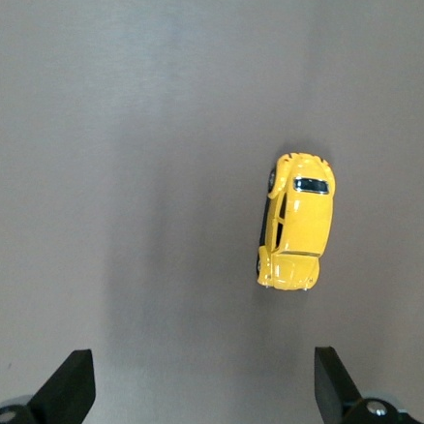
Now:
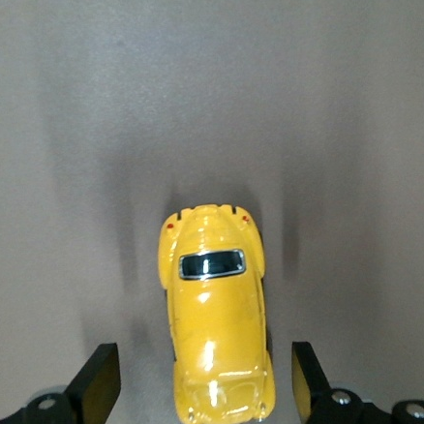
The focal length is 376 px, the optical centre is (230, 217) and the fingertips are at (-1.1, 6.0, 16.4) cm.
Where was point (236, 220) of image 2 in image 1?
[323, 165]
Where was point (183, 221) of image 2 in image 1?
[293, 159]
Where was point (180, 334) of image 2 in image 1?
[287, 220]
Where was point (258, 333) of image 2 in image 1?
[326, 231]
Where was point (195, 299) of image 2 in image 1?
[300, 202]
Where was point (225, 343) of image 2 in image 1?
[309, 233]
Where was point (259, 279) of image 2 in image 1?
[333, 200]
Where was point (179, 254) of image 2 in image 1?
[293, 175]
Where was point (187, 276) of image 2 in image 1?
[297, 188]
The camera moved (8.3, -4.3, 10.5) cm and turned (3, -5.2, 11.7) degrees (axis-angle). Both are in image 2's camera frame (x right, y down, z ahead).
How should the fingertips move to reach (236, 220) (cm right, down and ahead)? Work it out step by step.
In image 1: (323, 165)
Lens distortion: small
Corrected for the turn = (323, 165) rotated by (-3, 5.2, -11.7) degrees = (348, 162)
Disparity in x = 348 − 236 = 112 px
Pixels from centre = 348 − 230 = 118 px
Depth = (focal length × move right − pixels from centre × move ahead) ÷ disparity = (376 × 8.3 − 118 × 10.5) ÷ 112 = (3120.8 − 1239) ÷ 112 = 1881.8 ÷ 112 = 16.8 cm
Right of the camera = (x − centre x) × depth ÷ focal length = (236 − 230) × 16.8 ÷ 376 = 0.3 cm
Down from the camera = (y − centre y) × depth ÷ focal length = (220 − 217) × 16.8 ÷ 376 = 0.1 cm
Offset = (right, down, depth) − fingertips = (0.3, 0.1, 16.8) − (-1.1, 6.0, 16.4) = (1.4, -5.9, 0.4) cm
If I closed now, would that point be between the fingertips? no
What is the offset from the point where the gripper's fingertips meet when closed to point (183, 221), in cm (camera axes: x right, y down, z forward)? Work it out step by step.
In image 1: (293, 159)
Lens distortion: small
Corrected for the turn = (293, 159) rotated by (-3, 5.2, -11.7) degrees = (317, 163)
Disparity in x = 317 − 183 = 134 px
Pixels from centre = 317 − 230 = 87 px
Depth = (focal length × move right − pixels from centre × move ahead) ÷ disparity = (376 × 8.3 − 87 × 10.5) ÷ 134 = (3120.8 − 913.5) ÷ 134 = 2207.3 ÷ 134 = 16.5 cm
Right of the camera = (x − centre x) × depth ÷ focal length = (183 − 230) × 16.5 ÷ 376 = -2.1 cm
Down from the camera = (y − centre y) × depth ÷ focal length = (221 − 217) × 16.5 ÷ 376 = 0.2 cm
Offset = (right, down, depth) − fingertips = (-2.1, 0.2, 16.5) − (-1.1, 6.0, 16.4) = (-1.0, -5.8, 0.1) cm
If I closed now, would that point be between the fingertips? no
